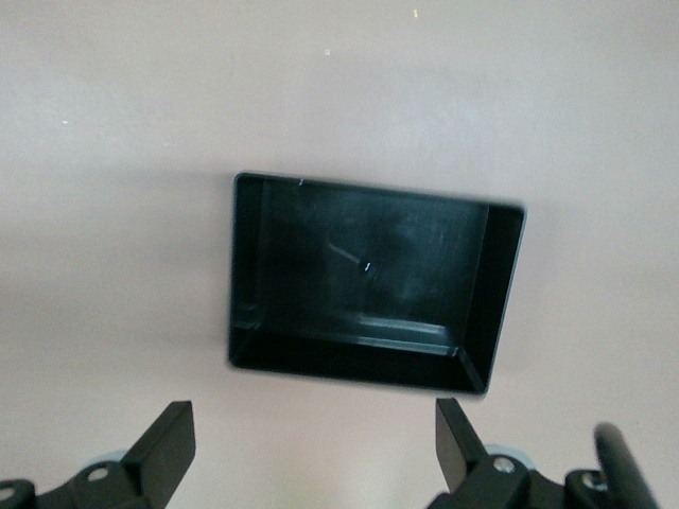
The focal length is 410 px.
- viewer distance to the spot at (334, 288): 58.4 centimeters
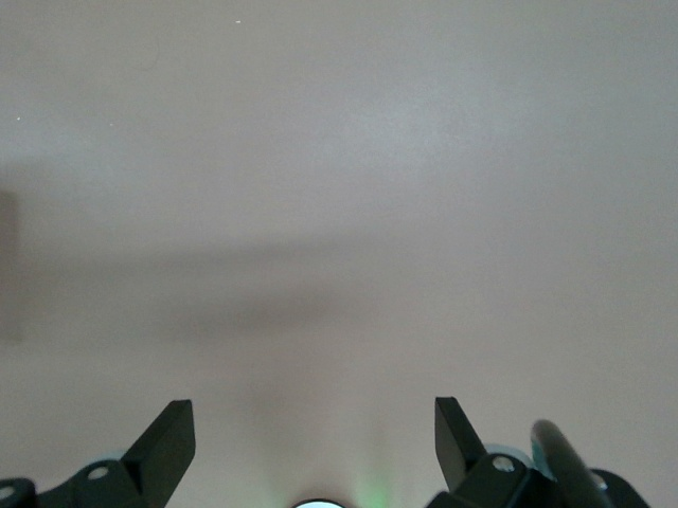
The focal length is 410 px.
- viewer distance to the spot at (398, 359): 66.9 centimeters
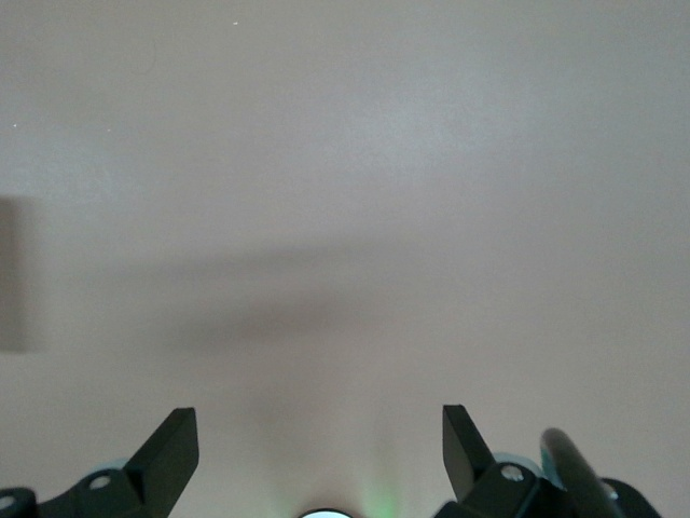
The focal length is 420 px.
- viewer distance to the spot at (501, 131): 59.9 centimeters
